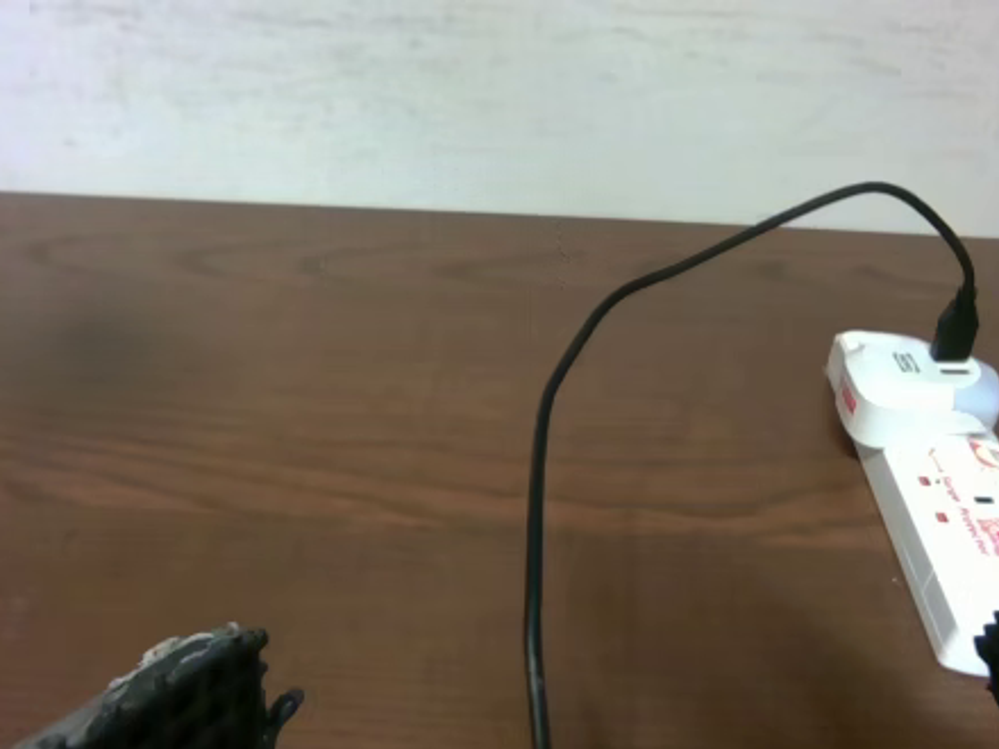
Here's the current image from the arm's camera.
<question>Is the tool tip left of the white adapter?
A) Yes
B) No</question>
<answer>A)</answer>
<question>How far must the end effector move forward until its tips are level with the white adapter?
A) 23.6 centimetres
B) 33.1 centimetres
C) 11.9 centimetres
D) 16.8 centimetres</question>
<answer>D)</answer>
